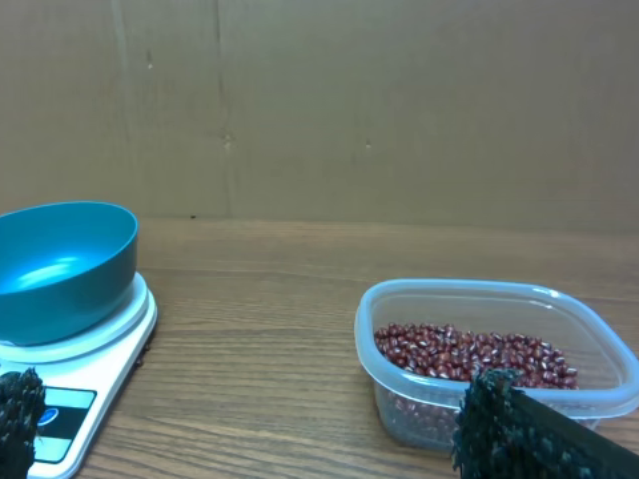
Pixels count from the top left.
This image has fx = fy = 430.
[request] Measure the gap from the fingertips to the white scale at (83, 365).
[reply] Roughly 29.0 centimetres.
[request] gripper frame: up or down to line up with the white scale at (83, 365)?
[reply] Down.
